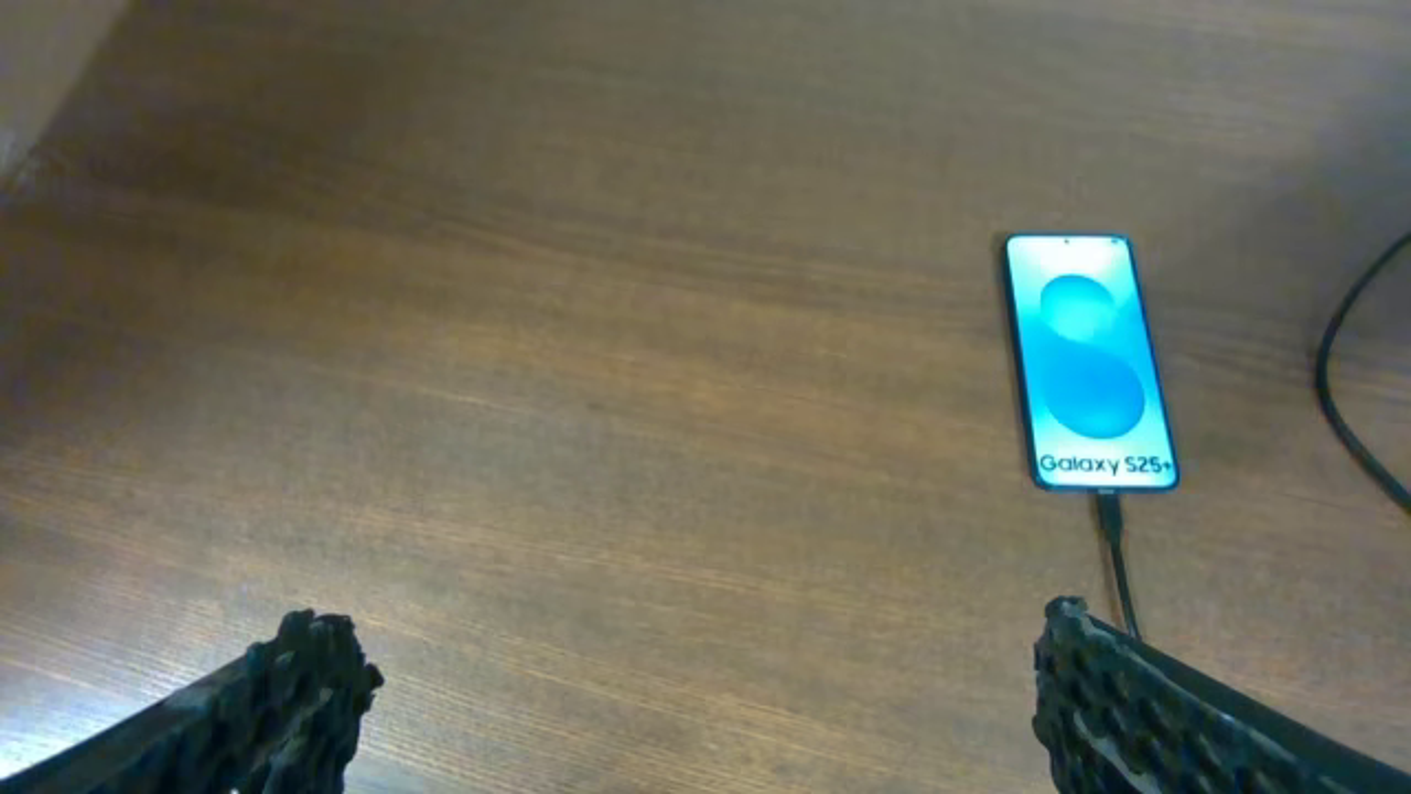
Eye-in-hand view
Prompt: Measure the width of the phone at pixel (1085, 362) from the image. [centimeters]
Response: About 7.8 centimeters.

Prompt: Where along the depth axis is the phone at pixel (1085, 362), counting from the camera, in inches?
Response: 15.9 inches, roughly.

